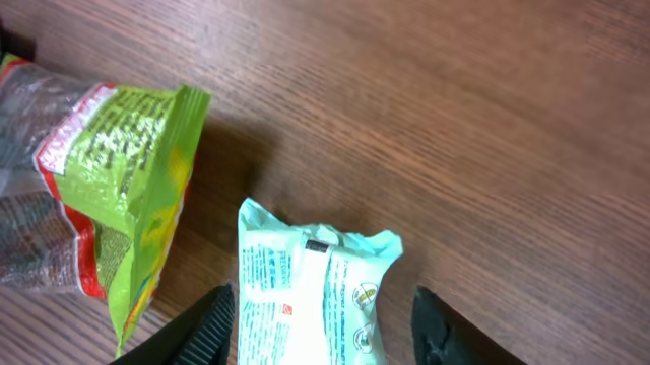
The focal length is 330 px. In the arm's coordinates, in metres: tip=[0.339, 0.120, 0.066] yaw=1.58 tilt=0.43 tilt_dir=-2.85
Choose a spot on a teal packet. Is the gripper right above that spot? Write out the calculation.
Teal packet: pixel (312, 268)
Where the gripper would land: (334, 264)
Gap right in the image ~ -0.009 m
Gap up in the image ~ -0.002 m
Image right, in the arm's axes = (cos(yaw), sin(yaw)) = (cos(1.58), sin(1.58)) = (-0.009, 1.000)
Image up, in the arm's axes = (-sin(yaw), cos(yaw)) = (-1.000, -0.009)
Move = gap right * image right + gap up * image up = -0.009 * (-0.009, 1.000) + (-0.002) * (-1.000, -0.009) = (0.002, -0.009) m
New position = tip + move = (0.339, 0.120) + (0.002, -0.009) = (0.341, 0.111) m
Distance to move = sqrt(0.002**2 + (-0.009)**2) = 0.009 m
Lined up (within 0.02 m)? 0.009 < 0.02, so yes
